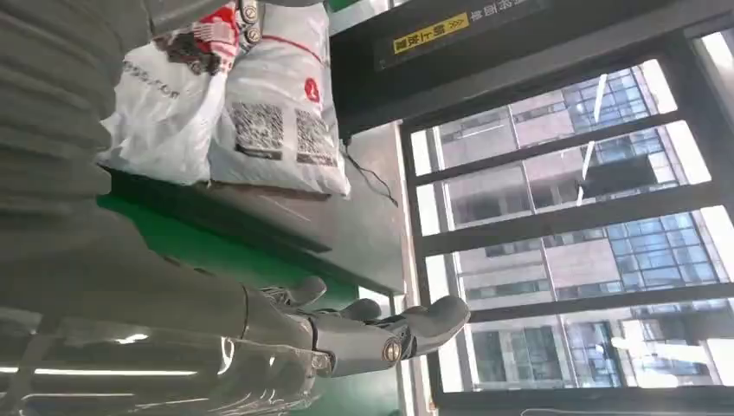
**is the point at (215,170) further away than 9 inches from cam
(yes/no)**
Yes.

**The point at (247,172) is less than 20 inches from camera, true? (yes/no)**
Yes.

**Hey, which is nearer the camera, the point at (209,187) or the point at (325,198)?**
The point at (209,187).

